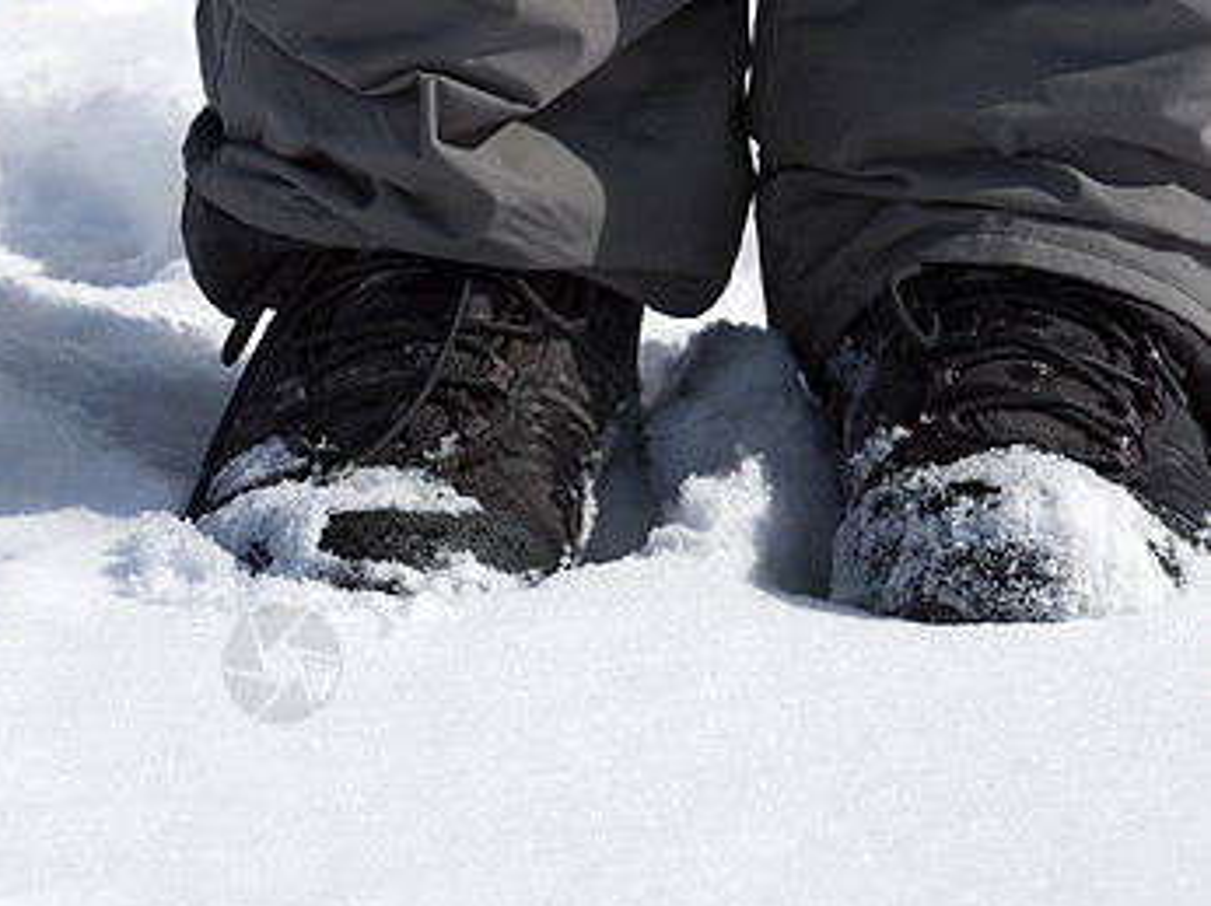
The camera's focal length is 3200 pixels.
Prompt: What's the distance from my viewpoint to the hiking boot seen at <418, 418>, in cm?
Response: About 85.9 cm.

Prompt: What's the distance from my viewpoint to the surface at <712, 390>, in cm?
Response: About 92.3 cm.

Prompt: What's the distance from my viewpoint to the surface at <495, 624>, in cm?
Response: About 79.3 cm.

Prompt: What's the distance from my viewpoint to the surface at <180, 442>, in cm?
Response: About 95.8 cm.

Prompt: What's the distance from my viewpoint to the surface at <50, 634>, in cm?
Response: About 78.1 cm.

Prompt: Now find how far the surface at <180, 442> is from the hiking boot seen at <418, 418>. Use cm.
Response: About 12.2 cm.

